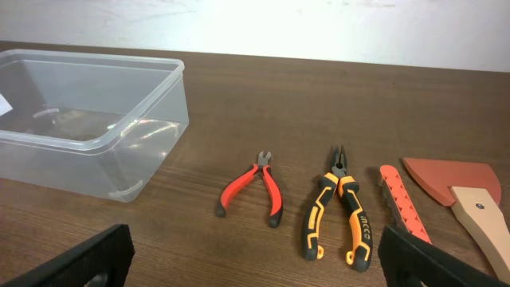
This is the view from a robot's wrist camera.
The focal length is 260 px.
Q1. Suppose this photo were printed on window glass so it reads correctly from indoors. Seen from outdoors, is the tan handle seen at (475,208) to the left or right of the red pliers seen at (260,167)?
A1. left

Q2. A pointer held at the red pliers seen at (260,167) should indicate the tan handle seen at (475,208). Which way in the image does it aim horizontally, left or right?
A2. right

